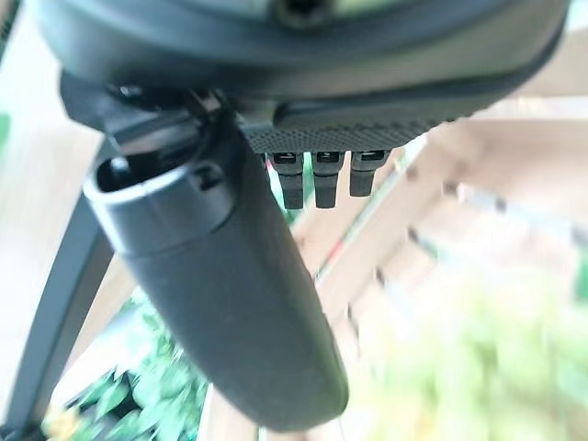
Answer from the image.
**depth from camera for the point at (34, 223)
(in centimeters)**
The camera is 16.9 cm from the point at (34, 223).

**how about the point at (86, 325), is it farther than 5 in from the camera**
yes

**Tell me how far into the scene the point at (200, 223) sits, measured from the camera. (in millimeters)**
Its depth is about 62 mm.

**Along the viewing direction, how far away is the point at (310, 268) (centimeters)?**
35.9 cm or so.

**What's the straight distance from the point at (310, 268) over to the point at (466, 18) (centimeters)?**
Estimated: 32.6 cm.

